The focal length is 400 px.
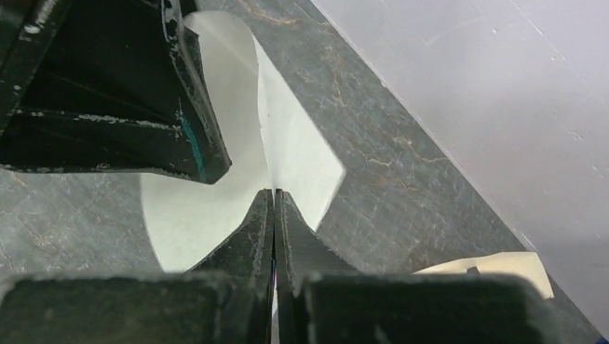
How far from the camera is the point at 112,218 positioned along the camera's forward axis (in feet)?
1.487

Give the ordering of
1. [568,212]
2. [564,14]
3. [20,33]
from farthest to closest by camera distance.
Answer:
[568,212] > [564,14] > [20,33]

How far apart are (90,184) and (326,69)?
1.286 ft

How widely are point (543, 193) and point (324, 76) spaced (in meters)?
0.376

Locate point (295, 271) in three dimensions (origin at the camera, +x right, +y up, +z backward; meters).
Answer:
(-0.002, -0.019, -0.079)

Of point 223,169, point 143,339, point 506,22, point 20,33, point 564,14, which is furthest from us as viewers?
point 506,22

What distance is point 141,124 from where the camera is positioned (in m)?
0.121

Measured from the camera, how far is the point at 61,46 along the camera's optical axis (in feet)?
0.315

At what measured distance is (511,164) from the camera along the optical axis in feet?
2.067

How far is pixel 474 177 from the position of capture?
69.1 cm

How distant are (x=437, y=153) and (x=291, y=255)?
0.641 m

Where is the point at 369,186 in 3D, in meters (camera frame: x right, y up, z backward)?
(0.096, -0.021, -0.611)

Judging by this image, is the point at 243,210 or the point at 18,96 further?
the point at 243,210

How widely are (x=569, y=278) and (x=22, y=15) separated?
2.624ft

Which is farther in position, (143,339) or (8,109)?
(8,109)

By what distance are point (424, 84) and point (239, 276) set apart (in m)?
0.628

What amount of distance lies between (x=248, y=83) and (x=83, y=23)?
0.073 m

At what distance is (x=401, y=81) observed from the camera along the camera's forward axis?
0.675m

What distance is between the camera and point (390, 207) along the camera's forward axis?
2.014ft

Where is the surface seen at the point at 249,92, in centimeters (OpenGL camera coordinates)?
(-2.3, 3.2, -16.0)

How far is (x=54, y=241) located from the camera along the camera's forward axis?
0.423m

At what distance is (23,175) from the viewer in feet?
1.407
